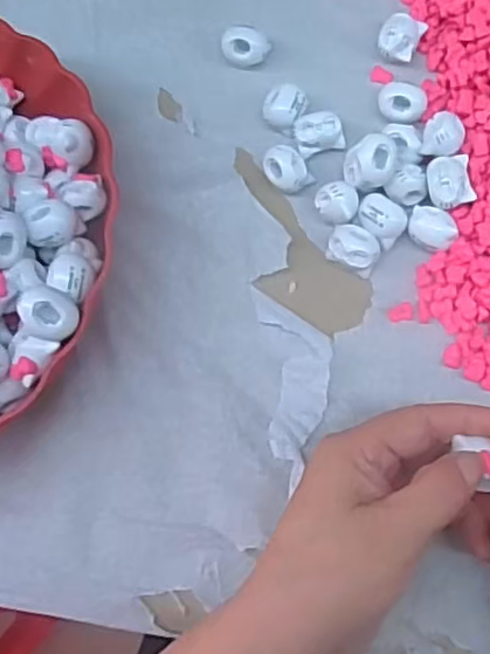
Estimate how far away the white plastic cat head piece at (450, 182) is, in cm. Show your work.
Edges: (441, 156), (453, 209)
Real size ≈ 2.7 cm
Size in the image = sqrt((453 - 441)^2 + (209 - 156)^2) = 54 px
Focal length ≈ 690 px
Depth = focal length * real size / size in the image = 690 * 2.7 / 54 = 34.5 cm
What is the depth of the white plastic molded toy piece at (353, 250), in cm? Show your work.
Edges: (329, 235), (378, 260)
Real size ≈ 2.7 cm
Size in the image = sqrt((378 - 329)^2 + (260 - 235)^2) = 55 px
Depth = focal length * real size / size in the image = 690 * 2.7 / 55 = 33.9 cm
